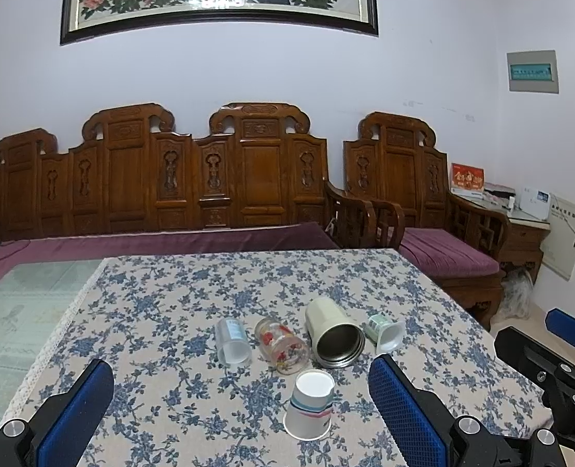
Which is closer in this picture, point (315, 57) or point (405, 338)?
point (405, 338)

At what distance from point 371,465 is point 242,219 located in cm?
139.4

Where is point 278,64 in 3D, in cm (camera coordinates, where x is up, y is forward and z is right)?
(91.5, 155.2, -2.0)

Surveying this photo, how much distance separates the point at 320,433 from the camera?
376 mm

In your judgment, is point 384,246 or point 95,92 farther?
point 95,92

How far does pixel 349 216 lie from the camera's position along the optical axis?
4.403 feet

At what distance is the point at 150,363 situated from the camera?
0.49 meters

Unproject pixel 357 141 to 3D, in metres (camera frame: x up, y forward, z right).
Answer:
(0.516, 1.711, 0.397)

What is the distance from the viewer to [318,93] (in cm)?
163.2

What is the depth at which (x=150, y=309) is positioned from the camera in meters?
0.66

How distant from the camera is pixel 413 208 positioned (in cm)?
178.8

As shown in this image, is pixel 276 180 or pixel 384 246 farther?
pixel 276 180

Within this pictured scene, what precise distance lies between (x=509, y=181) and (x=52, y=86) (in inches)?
120.97

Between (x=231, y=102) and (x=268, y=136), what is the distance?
0.881ft

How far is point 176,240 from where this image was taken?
1.41 metres

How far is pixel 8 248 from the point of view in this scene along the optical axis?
1.22m

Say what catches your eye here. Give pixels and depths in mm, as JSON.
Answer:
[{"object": "small green-and-white cup", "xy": [385, 331], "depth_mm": 561}, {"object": "carved wooden sofa", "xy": [165, 188], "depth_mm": 1542}, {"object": "blue floral tablecloth", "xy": [191, 436], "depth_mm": 356}, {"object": "white paper cup", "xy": [310, 410], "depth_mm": 357}, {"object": "armchair", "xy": [424, 208], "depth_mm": 1795}, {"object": "cream steel tumbler", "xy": [333, 338], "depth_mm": 544}]

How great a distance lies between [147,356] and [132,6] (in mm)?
1782
